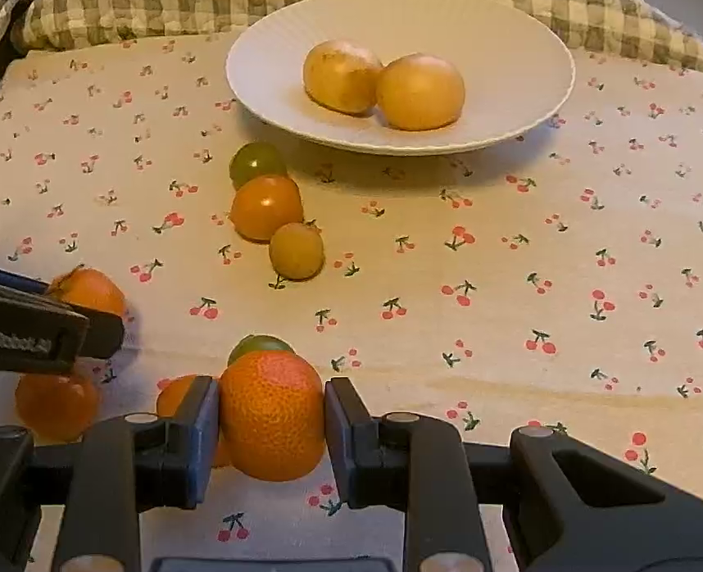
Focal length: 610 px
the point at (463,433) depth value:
9.0 inches
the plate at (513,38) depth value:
14.7 inches
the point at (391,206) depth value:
12.4 inches
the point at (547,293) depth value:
10.9 inches
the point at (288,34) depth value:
15.3 inches
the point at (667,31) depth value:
16.6 inches
